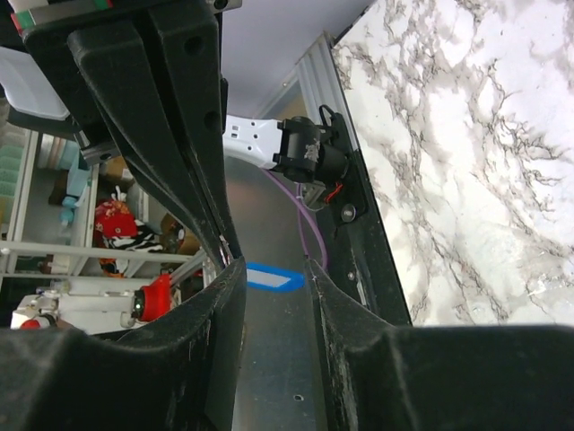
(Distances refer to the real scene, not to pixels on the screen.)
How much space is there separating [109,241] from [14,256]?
1.453 feet

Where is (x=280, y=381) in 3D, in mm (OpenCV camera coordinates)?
(-17, 308, 659)

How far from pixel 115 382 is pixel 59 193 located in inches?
102.47

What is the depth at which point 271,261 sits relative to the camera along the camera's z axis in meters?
0.735

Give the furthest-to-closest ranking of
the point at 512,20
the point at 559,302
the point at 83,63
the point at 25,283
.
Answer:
the point at 25,283 → the point at 512,20 → the point at 559,302 → the point at 83,63

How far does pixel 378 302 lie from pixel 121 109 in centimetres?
46.3

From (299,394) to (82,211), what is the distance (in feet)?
6.293

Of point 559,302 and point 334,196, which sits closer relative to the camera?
point 559,302

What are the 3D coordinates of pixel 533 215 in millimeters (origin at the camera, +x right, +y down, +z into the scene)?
(262, -3, 374)

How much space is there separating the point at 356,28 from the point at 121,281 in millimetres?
2178

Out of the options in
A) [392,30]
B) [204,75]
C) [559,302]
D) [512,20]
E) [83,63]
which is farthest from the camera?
[392,30]

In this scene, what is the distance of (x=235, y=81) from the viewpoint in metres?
0.782

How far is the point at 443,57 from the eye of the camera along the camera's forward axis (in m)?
0.484

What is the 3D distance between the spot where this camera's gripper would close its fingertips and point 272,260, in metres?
0.588

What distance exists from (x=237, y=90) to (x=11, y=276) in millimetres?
1888

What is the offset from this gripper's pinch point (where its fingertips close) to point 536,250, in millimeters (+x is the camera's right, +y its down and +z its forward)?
(266, 16, 217)

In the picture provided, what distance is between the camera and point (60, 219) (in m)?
2.211

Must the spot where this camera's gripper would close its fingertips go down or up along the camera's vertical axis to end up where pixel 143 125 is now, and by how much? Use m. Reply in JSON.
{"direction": "up", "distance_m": 0.055}

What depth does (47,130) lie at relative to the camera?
38.5 centimetres

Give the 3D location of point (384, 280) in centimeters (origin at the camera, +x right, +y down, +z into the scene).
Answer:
(13.8, 9.2, 51.3)

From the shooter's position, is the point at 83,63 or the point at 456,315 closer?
the point at 83,63

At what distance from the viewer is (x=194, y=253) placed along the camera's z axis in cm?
231.1

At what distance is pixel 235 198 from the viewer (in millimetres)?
893

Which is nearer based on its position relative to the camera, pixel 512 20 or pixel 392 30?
pixel 512 20

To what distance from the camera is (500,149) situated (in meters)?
0.408

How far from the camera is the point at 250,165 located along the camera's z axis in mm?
853

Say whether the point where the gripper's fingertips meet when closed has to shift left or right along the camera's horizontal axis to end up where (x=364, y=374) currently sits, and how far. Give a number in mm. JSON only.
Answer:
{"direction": "right", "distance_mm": 16}
